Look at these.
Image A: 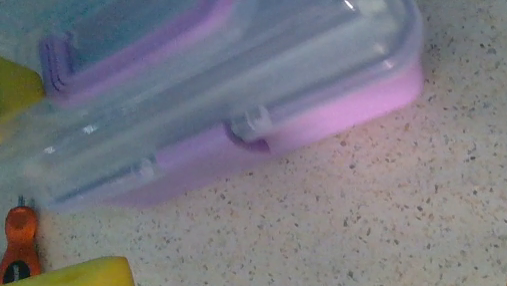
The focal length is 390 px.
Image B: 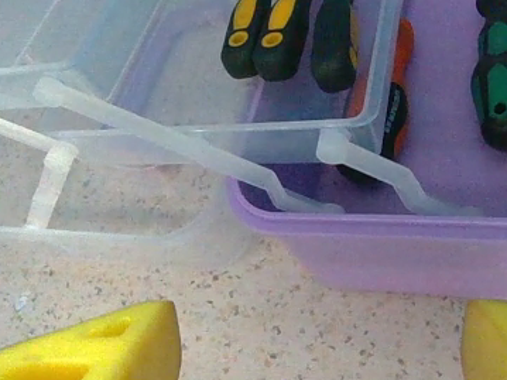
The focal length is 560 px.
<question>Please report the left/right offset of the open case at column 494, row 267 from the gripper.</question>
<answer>5.9 centimeters right.</answer>
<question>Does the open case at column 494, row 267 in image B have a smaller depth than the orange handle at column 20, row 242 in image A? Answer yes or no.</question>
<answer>Yes.</answer>
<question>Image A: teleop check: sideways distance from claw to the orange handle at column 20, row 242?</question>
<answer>26.2 centimeters left.</answer>
